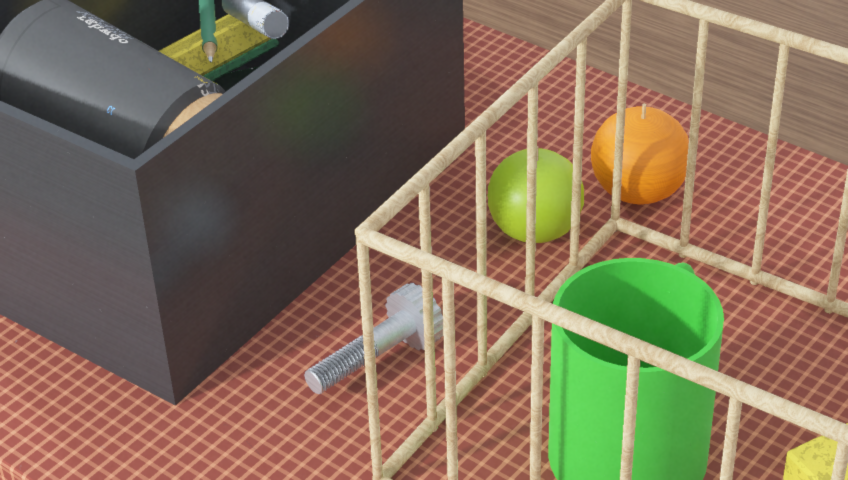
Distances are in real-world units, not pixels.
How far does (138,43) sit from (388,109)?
16.7 centimetres

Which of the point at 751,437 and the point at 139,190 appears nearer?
the point at 139,190

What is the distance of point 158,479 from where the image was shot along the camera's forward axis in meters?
0.923

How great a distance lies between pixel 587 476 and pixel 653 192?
24.8 cm

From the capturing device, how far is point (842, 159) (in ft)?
8.287

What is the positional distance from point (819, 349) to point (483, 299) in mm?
208

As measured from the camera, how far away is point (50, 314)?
3.265 feet

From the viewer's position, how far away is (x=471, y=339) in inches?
39.51

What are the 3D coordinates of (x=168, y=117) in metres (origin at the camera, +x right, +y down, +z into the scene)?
(-0.142, -0.068, 0.929)

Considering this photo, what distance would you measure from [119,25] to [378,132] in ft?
0.644

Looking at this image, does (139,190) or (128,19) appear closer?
(139,190)

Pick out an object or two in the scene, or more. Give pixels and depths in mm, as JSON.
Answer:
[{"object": "mug", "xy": [599, 386], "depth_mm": 841}]

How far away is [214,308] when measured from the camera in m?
0.965

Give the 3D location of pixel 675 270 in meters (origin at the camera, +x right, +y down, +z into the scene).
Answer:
(0.133, 0.016, 0.886)

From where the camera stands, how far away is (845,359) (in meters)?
0.981

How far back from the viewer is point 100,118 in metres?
0.939

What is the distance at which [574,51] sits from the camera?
2776 mm

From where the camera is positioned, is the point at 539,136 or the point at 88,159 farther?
the point at 539,136
